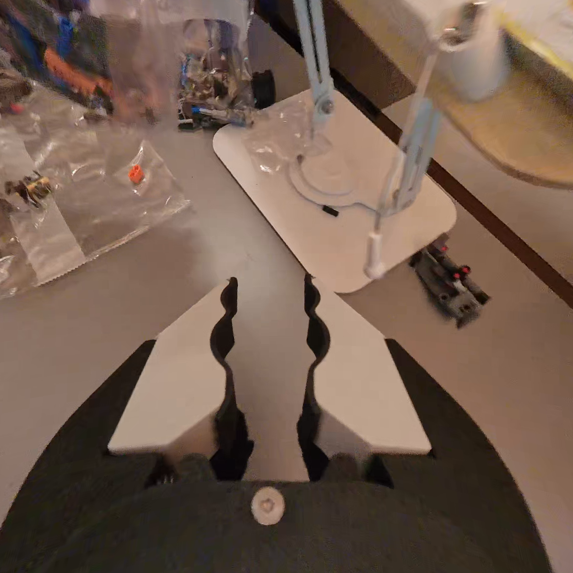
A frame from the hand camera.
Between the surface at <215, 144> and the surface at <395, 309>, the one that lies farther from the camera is the surface at <215, 144>.
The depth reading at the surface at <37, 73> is 7 inches.
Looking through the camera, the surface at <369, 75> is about 15 inches away.
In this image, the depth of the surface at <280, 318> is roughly 9 inches.
